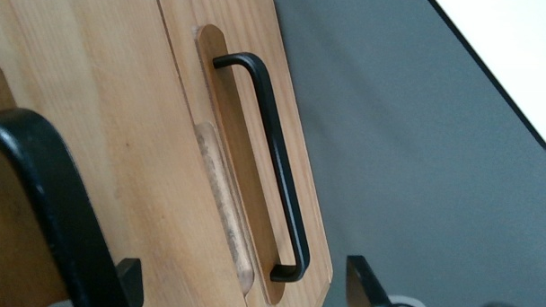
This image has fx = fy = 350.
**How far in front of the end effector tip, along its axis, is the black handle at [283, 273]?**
9.9 centimeters

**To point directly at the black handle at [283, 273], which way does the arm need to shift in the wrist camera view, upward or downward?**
Down

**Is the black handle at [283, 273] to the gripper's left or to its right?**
Right

